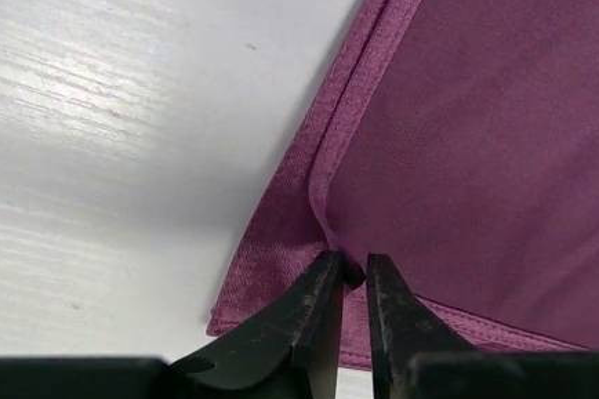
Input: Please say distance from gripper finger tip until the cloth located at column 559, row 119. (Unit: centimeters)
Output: approximately 7.4 centimeters
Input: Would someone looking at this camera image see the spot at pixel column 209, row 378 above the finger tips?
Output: no
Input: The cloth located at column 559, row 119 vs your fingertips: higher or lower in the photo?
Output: higher
